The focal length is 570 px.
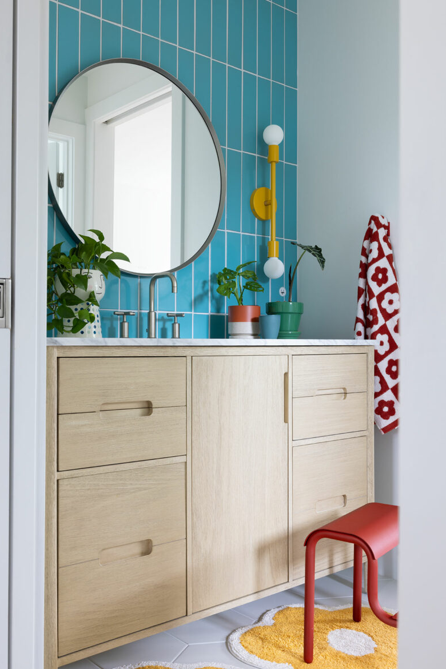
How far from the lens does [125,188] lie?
205cm

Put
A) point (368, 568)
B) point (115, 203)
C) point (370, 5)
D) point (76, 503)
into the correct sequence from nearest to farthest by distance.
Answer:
point (76, 503) < point (368, 568) < point (115, 203) < point (370, 5)

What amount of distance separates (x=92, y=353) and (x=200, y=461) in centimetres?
46

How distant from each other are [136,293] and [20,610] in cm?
125

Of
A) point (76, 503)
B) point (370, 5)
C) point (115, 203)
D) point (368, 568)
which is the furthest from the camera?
point (370, 5)

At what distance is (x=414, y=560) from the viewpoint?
1.43ft

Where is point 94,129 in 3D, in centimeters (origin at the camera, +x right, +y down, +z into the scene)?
(-44, -71, 198)

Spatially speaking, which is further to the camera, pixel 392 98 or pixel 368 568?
pixel 392 98

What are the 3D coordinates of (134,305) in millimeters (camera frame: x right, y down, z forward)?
(-321, -106, 2075)

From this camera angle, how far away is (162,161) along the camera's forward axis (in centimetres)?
215

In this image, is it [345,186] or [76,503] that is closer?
[76,503]

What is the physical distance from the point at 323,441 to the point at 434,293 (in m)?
1.60

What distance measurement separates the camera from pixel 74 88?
75.6 inches

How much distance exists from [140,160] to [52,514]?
1301 mm

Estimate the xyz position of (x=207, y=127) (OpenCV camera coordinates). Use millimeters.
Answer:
(-61, -827, 2297)

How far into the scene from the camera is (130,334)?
6.69 feet

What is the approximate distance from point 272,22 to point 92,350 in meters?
1.97

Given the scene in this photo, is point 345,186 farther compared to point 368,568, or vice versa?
point 345,186

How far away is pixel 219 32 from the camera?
7.81 feet

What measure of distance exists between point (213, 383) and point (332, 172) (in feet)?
4.42

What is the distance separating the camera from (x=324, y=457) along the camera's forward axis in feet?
6.47

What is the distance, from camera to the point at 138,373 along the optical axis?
4.94 ft

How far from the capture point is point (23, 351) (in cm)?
101
